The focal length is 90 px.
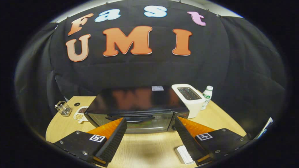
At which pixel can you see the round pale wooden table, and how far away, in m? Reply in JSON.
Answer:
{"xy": [147, 149], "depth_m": 0.291}

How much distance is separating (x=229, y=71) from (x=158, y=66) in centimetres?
78.0

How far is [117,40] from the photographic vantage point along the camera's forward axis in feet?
1.959

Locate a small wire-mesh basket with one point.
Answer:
(63, 108)

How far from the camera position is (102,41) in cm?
58.5

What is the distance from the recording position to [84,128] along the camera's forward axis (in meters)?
0.365

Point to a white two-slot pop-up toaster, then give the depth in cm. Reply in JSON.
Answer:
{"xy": [190, 99], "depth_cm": 41.4}

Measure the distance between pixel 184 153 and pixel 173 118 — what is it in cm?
18.1

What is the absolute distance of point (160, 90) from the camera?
43.6 centimetres

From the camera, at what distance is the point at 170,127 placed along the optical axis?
1.125ft

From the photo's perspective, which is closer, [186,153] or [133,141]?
[186,153]

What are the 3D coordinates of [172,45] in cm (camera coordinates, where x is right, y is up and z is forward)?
(17.0, 33.6, 64.7)

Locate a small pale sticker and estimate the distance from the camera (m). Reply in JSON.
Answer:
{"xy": [157, 88], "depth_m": 0.462}

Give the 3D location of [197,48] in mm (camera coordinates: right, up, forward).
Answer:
(395, 347, 661)

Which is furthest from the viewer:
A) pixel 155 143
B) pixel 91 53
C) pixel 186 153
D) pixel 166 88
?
pixel 91 53

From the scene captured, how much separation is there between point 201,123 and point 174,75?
479mm

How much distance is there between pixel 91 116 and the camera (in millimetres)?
265

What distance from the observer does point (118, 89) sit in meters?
0.446

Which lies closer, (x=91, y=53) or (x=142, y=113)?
(x=142, y=113)

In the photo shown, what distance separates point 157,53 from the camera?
670 millimetres

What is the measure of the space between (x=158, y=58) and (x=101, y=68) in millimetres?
468
